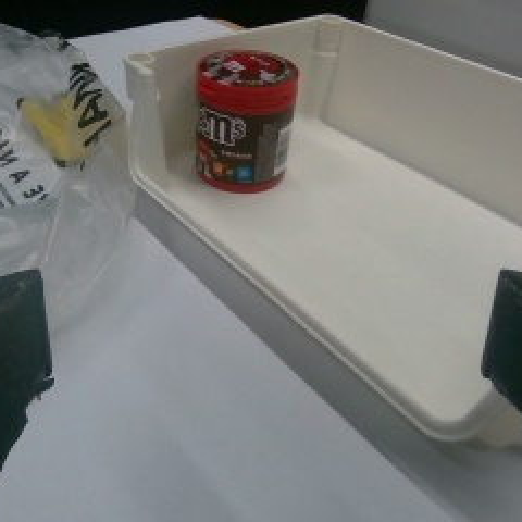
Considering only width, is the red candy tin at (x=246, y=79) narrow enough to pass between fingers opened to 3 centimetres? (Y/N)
N

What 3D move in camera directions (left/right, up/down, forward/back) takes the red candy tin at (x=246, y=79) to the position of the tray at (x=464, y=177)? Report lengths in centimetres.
right: 15.4, down: 4.8 and forward: 5.2

